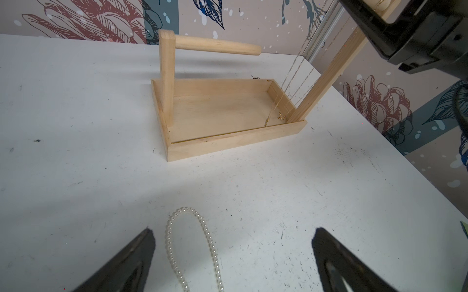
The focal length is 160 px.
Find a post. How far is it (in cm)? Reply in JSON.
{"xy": [166, 34], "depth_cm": 18.7}
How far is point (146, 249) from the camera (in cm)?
8.8
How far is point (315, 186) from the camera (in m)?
0.323
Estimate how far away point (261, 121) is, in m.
0.384
